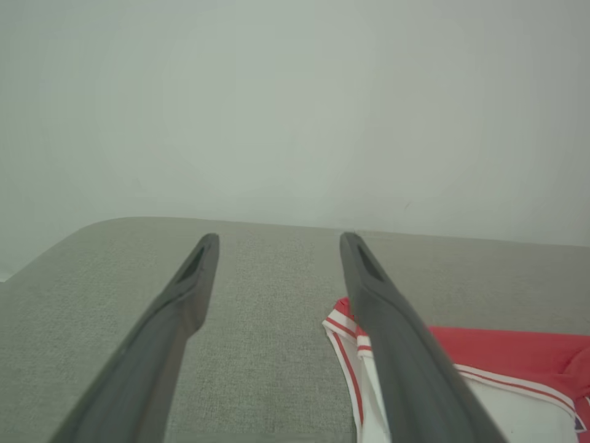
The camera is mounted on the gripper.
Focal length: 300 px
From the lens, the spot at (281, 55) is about 0.55 metres away.
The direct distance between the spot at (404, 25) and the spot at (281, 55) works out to 0.22 metres.
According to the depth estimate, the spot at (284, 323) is 0.28 metres from the camera.
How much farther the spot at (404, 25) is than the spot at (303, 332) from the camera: 0.27 metres.
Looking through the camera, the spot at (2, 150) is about 0.56 metres away.
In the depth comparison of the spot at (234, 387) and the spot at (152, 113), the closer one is the spot at (234, 387).
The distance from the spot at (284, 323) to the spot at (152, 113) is 0.50 metres.
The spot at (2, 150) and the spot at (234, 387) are 0.71 metres apart.
